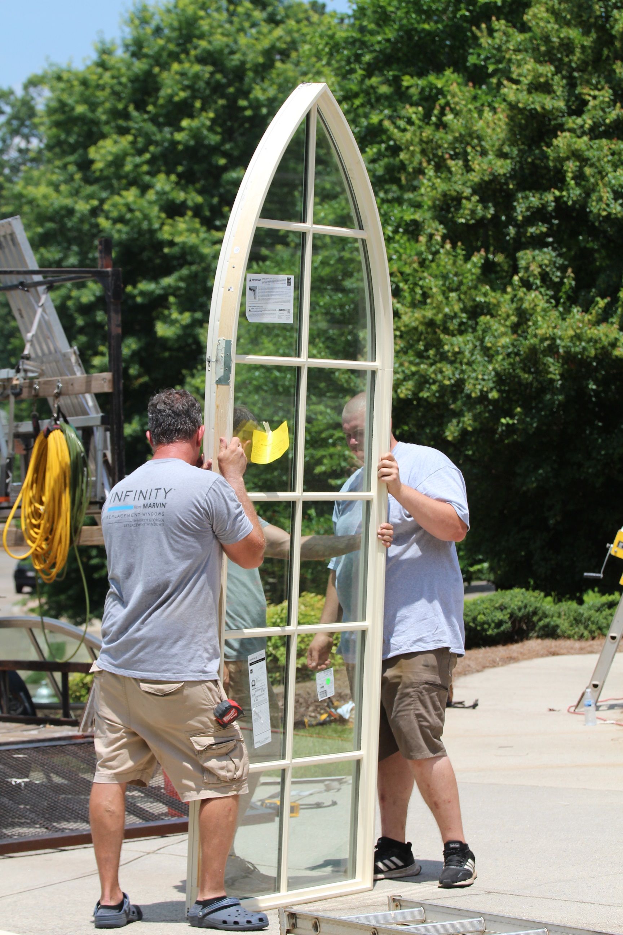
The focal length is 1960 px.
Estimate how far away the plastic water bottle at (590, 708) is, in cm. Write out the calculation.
Opposite edges: (587, 687), (591, 726)
Actual size ≈ 31.0 cm
Size in the image = √((591 - 587)² + (726 - 687)²) = 39 px
Distance = focal length · actual size / size in the image = 1960 · 31.0 / 39 = 1557.9 cm
